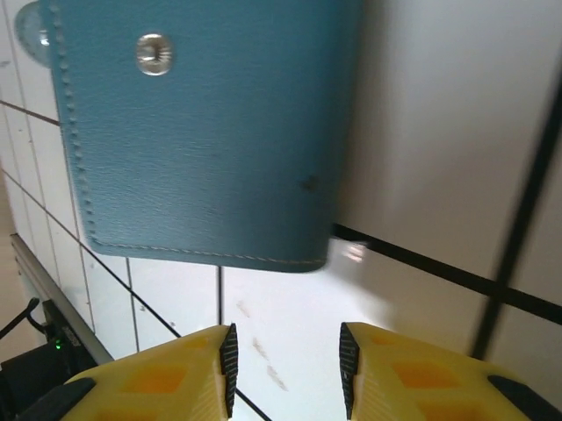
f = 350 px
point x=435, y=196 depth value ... 8.0 cm
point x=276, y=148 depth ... 8.2 cm
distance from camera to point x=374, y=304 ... 9.9 cm
